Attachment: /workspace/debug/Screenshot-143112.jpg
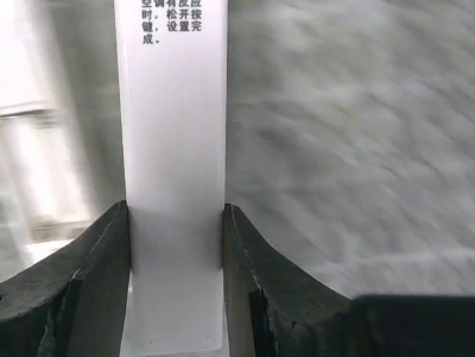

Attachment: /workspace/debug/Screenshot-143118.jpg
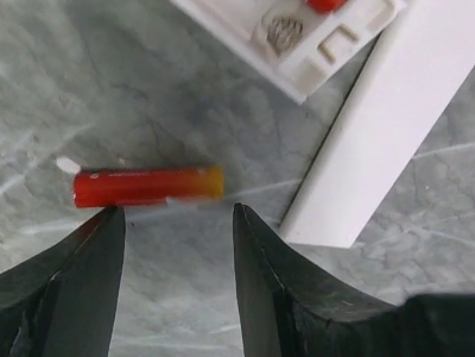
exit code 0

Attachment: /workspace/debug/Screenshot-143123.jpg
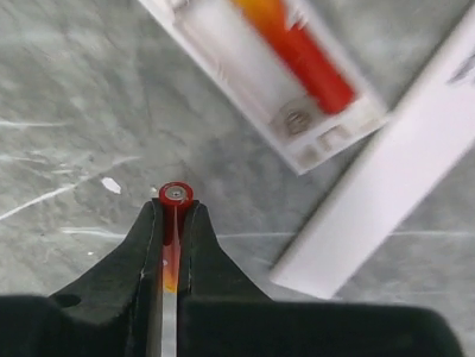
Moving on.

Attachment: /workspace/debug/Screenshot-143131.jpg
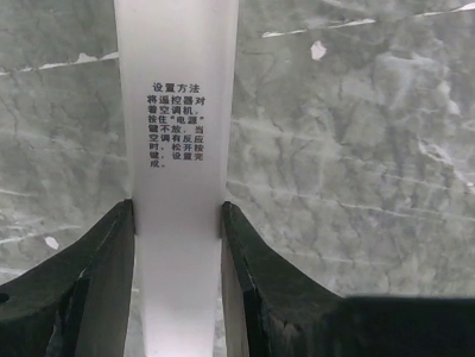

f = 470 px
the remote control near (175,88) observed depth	11.7 cm
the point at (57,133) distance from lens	17.7 cm
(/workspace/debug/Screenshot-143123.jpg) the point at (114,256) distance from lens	9.7 cm
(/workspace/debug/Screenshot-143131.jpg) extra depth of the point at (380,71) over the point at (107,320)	9.0 cm
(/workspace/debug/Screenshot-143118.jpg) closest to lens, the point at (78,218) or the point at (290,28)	The point at (290,28)
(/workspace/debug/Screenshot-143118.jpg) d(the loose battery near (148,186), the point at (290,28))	6.3 cm
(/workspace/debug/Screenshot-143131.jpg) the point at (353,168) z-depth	20.9 cm
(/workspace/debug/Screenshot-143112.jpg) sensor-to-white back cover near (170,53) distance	12.1 cm
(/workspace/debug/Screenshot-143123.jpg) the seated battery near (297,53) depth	11.5 cm
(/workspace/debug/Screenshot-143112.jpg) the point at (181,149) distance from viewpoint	13.1 cm
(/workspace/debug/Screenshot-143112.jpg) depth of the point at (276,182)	18.1 cm
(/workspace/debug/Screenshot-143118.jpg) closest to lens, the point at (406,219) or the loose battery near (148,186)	The loose battery near (148,186)
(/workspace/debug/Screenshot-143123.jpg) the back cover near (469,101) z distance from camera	14.3 cm
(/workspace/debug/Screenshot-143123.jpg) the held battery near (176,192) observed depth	14.2 cm
